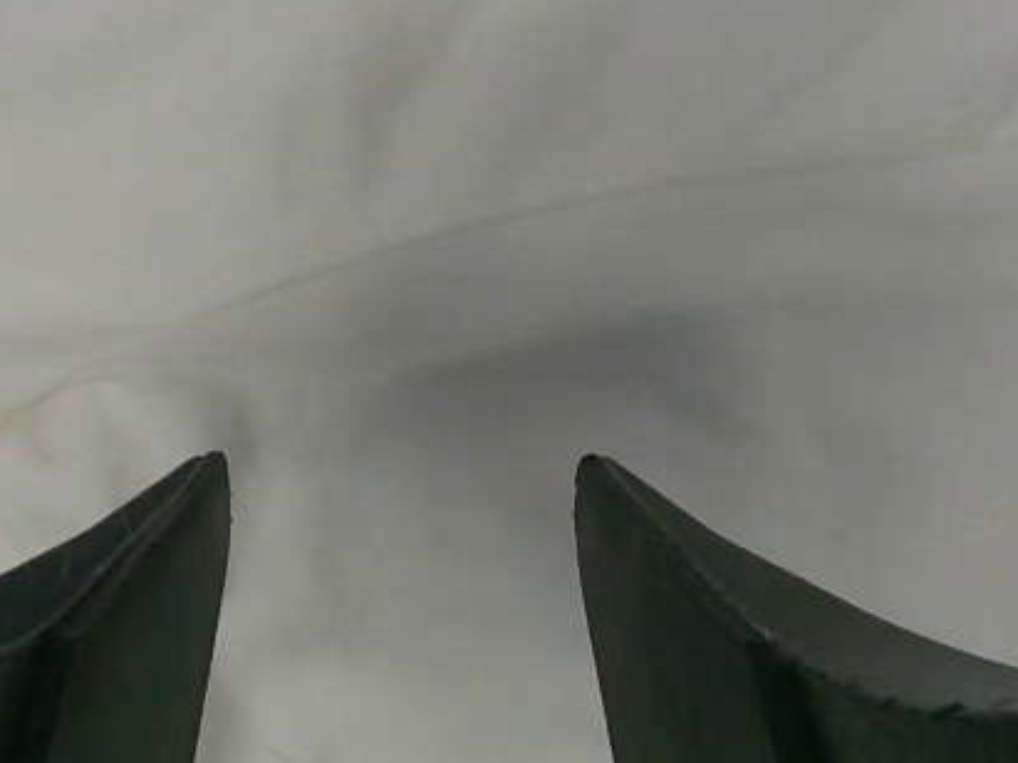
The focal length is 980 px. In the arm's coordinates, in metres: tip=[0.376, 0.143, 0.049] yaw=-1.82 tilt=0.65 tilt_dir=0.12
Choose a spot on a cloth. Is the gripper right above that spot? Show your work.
Cloth: at (407, 132)
Spot straight below the gripper: (454, 408)
Gap right in the image ~ -0.008 m
Gap up in the image ~ 0.051 m
Image right, in the arm's axes = (cos(yaw), sin(yaw)) = (cos(-1.82), sin(-1.82)) = (-0.247, -0.969)
Image up, in the arm's axes = (-sin(yaw), cos(yaw)) = (0.969, -0.247)
Move = gap right * image right + gap up * image up = -0.008 * (-0.247, -0.969) + 0.051 * (0.969, -0.247) = (0.051, -0.005) m
Goal = tip + move = (0.376, 0.143) + (0.051, -0.005) = (0.427, 0.138) m
Distance to move = sqrt(0.051**2 + (-0.005)**2) = 0.051 m
Lined up (within 0.02 m)? 0.051 >= 0.02, so no
